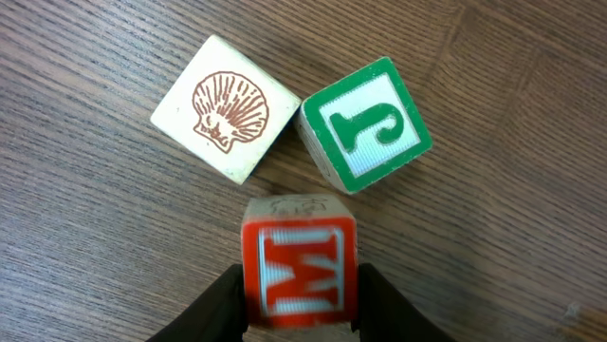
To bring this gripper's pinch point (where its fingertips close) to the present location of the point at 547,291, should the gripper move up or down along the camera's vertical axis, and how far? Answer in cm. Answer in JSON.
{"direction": "down", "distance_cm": 1.8}

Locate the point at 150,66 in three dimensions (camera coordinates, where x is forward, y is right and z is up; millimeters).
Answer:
(108, -55, 37)

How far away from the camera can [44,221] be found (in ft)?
0.352

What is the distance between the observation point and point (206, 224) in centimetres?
11.4

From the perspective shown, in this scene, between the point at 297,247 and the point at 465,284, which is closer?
the point at 297,247

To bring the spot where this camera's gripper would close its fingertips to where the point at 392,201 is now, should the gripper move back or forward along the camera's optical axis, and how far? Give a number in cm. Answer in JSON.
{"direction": "forward", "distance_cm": 2.5}

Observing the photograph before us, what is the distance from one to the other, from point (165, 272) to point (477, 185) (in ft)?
0.414

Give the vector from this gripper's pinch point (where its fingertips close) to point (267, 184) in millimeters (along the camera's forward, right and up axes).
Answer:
(20, -13, 29)

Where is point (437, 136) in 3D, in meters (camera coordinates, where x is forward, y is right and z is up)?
(0.121, 0.053, 0.014)

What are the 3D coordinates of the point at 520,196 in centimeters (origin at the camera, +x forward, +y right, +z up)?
(12.7, 9.0, -1.0)

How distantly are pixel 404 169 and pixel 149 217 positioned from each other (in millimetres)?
97

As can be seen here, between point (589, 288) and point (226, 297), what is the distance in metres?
0.157

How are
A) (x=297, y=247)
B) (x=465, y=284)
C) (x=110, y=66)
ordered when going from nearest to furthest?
(x=297, y=247)
(x=110, y=66)
(x=465, y=284)

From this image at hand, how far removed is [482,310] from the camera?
0.128 metres

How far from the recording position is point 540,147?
0.126 m

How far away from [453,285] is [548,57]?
10.1cm

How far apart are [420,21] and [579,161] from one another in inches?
3.54

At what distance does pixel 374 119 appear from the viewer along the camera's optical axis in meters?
0.087

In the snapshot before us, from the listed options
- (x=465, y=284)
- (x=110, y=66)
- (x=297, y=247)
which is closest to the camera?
(x=297, y=247)

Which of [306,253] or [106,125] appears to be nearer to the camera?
[306,253]

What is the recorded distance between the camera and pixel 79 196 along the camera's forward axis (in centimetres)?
10.8

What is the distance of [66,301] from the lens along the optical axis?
0.360 feet

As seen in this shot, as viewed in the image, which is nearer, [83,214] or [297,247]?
[297,247]

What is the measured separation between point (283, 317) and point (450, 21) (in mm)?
121

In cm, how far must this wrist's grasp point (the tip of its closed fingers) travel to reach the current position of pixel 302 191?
3.4

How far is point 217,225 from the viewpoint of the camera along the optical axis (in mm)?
114

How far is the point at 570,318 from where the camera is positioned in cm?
13.3
